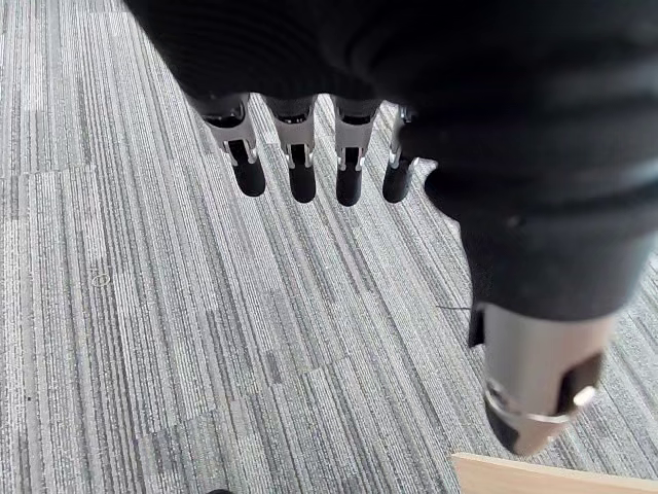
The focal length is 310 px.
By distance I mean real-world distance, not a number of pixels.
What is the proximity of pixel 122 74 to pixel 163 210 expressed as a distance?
0.352 m

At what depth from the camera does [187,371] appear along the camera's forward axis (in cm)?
44.8

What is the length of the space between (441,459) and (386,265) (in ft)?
1.064

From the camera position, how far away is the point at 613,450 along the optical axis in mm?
540

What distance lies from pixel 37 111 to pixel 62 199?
211mm

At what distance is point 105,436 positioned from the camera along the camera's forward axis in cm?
39.6

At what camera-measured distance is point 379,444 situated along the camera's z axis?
462mm

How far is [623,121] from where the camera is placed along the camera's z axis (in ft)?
0.114

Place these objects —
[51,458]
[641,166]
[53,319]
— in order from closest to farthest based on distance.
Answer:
[641,166]
[51,458]
[53,319]

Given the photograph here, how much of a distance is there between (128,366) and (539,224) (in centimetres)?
53.0

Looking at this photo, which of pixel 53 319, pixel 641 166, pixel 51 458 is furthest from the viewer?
pixel 53 319

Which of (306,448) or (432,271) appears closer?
(306,448)

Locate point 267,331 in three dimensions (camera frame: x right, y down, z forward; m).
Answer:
(-0.112, 0.121, 0.495)

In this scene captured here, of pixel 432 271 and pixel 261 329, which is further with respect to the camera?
pixel 432 271

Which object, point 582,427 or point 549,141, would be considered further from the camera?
point 582,427

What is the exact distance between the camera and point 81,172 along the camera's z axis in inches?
21.26

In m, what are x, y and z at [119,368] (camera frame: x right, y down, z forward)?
(-0.302, 0.156, 0.430)

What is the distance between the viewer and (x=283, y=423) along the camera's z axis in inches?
17.53

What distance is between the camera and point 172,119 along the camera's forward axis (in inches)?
24.85

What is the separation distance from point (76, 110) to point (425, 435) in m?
0.849

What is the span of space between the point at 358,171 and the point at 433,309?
1.573 feet

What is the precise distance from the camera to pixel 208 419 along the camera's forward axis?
1.406ft

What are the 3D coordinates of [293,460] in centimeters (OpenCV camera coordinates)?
(-6.2, 28.2, 42.9)
